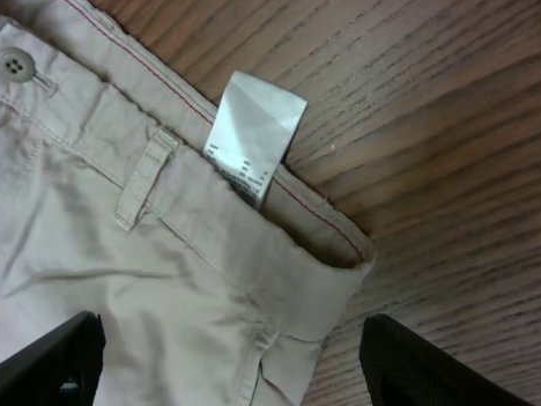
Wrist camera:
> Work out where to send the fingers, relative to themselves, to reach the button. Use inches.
I'd say 4.2 in left, 2.1 in up and 4.6 in forward.
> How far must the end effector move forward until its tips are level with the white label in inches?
Looks like 3.6 in.
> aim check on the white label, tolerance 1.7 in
Yes.
